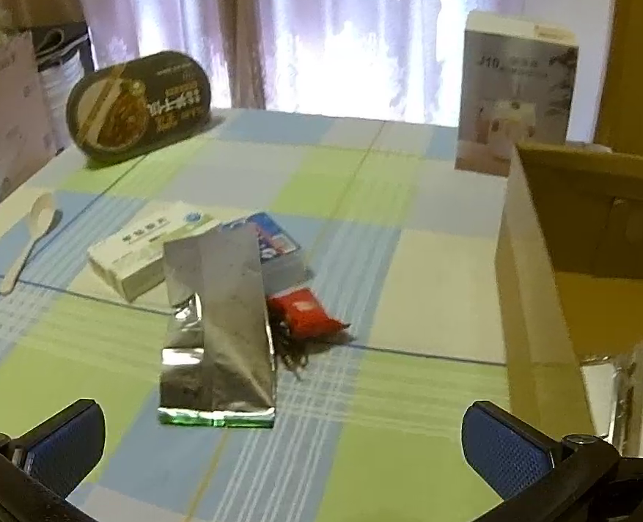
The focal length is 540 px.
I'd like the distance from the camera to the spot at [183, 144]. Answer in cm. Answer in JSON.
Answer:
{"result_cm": 74.6}
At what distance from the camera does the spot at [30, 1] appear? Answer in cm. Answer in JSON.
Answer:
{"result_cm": 165.5}
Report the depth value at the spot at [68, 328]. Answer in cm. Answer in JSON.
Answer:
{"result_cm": 45.1}
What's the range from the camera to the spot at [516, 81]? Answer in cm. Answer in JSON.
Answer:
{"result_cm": 58.1}
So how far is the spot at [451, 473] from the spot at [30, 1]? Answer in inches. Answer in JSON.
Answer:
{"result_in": 81.2}
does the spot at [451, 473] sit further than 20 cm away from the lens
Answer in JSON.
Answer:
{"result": true}
